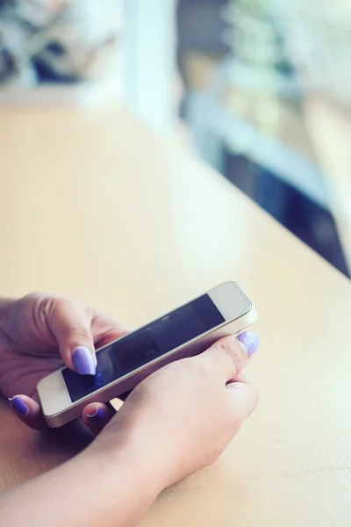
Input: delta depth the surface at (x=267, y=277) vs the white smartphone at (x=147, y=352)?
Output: ~15.9 cm
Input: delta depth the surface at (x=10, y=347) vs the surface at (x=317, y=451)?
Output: ~7.1 cm
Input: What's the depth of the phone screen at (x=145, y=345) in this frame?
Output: ~46.8 cm
